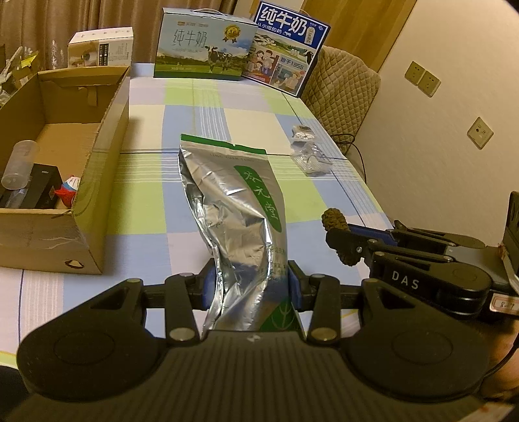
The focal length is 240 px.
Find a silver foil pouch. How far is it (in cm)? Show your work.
Position in the image: (234, 211)
Edges: (202, 237), (285, 224)
Size in the image = √((285 - 202)² + (237 - 224)²) = 84 px
Physical size ≈ 4.7 cm
Depth = focal length × physical size / size in the image = 240 × 4.7 / 84 = 13.4 cm
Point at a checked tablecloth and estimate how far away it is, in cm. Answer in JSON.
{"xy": [247, 123], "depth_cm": 56.2}
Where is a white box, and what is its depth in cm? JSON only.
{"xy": [101, 47], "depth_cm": 42.3}
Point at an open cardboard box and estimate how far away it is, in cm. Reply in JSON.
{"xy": [97, 156], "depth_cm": 22.5}
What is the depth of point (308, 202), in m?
0.450
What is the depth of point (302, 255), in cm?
37.1
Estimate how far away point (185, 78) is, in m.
0.630
